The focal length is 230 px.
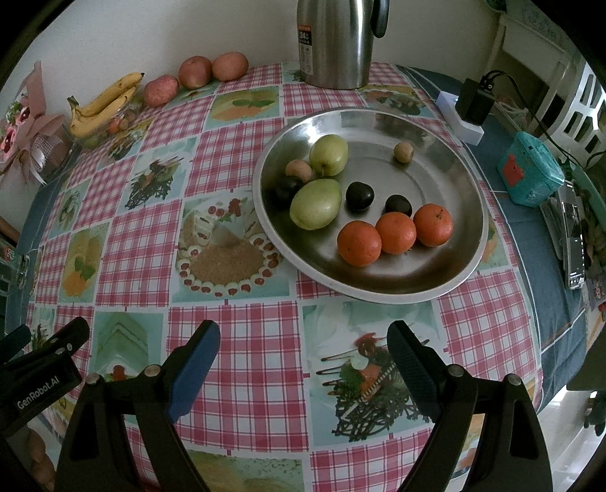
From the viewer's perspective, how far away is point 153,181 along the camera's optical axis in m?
0.253

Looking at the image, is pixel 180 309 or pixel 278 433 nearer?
pixel 278 433

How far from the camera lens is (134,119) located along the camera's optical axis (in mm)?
336

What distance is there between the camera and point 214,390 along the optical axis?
0.511 feet

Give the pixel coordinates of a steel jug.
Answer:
(333, 42)

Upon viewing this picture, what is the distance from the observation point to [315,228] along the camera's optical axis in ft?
0.640

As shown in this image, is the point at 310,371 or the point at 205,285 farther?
the point at 205,285

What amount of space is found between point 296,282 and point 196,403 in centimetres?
13.6

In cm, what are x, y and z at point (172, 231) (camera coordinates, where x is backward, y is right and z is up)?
(-22.2, -14.0, 3.1)

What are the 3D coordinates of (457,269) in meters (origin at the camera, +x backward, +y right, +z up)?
(-0.162, 0.129, -0.008)

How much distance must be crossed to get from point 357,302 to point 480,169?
0.867ft

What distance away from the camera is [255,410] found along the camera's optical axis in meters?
0.148

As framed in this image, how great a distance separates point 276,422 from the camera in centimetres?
14.3

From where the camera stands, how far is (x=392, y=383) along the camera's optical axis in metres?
0.151

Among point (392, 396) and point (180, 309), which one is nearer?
point (392, 396)

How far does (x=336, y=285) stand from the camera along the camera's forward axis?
15.9 cm

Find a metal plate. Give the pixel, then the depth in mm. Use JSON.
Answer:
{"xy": [447, 265], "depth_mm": 176}

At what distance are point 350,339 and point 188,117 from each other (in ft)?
1.291

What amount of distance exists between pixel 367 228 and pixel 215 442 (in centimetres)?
21.3

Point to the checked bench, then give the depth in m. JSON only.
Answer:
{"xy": [242, 341], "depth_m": 0.176}
